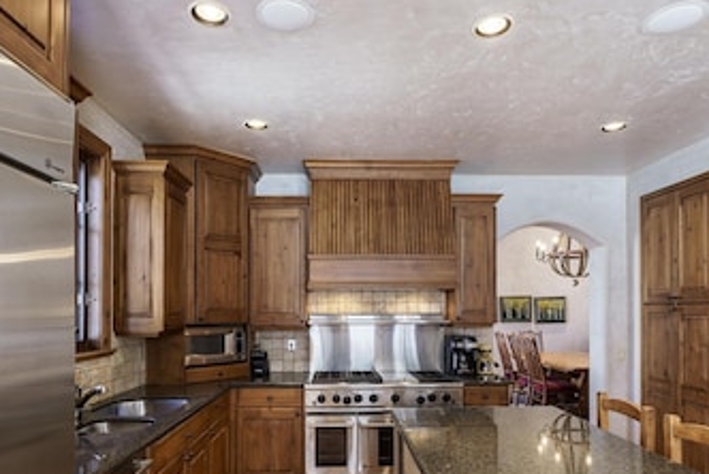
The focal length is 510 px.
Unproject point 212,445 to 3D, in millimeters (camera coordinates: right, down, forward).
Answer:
(-954, 1426, 3286)

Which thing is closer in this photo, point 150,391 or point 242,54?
point 242,54

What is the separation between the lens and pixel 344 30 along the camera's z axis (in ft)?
7.96

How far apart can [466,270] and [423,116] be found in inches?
61.6

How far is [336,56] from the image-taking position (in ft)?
8.74

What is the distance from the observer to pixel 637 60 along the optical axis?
2.69 meters

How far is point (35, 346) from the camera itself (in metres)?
1.19

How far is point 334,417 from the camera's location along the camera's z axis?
3807mm

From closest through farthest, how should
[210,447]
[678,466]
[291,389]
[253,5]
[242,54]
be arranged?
1. [678,466]
2. [253,5]
3. [242,54]
4. [210,447]
5. [291,389]

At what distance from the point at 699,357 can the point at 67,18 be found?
167 inches

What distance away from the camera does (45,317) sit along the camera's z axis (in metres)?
1.25

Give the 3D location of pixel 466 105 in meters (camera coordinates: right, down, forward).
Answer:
(0.70, -0.77, 3.26)

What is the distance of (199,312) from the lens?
3866 mm

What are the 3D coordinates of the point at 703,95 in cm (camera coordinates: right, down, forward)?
(207, -80, 310)

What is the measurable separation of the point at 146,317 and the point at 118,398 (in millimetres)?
543

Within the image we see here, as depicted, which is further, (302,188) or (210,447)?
(302,188)

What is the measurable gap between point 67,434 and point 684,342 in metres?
4.17

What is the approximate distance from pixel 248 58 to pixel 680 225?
11.2 feet

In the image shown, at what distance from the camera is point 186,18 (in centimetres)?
233

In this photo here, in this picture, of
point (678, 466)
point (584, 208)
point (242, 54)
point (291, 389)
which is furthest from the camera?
point (584, 208)

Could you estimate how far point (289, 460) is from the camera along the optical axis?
3808 mm

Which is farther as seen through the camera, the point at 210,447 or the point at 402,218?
the point at 402,218

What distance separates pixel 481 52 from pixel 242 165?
2395 mm
